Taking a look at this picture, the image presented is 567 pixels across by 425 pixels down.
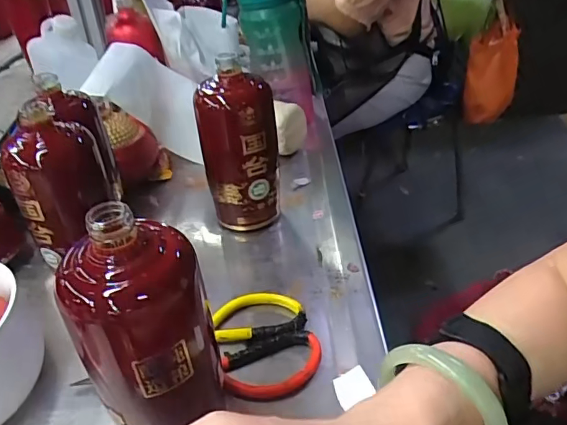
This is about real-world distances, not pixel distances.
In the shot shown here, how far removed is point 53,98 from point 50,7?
602 mm

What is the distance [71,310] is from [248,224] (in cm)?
30.3

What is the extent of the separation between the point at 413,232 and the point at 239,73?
4.861 feet

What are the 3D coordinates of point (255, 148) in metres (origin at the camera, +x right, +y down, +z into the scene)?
(-0.029, -0.066, 0.493)

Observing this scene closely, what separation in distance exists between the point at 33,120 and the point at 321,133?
1.524 ft

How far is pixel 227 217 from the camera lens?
54.8 centimetres

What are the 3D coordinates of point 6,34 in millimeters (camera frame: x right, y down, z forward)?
(-708, -455, 1195)

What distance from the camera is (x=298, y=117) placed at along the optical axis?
69.4 centimetres

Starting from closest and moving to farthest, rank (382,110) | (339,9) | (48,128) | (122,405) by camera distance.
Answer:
(122,405) → (48,128) → (339,9) → (382,110)

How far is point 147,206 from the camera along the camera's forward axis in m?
0.634

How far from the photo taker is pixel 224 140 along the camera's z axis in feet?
1.713

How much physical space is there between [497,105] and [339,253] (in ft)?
3.984

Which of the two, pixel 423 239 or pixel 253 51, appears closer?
pixel 253 51

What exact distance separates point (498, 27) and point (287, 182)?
3.823 feet

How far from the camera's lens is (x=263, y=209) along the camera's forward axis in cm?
54.6

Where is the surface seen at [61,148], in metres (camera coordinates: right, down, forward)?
(-0.197, -0.057, 0.419)

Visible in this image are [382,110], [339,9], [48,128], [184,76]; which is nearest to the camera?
[48,128]

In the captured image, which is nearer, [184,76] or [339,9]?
[184,76]

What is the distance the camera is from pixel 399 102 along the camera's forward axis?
5.073ft

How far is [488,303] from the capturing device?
33.8 cm

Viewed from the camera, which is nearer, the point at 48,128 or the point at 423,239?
the point at 48,128

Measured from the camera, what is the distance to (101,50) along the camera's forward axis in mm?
834

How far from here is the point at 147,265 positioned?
0.266 meters
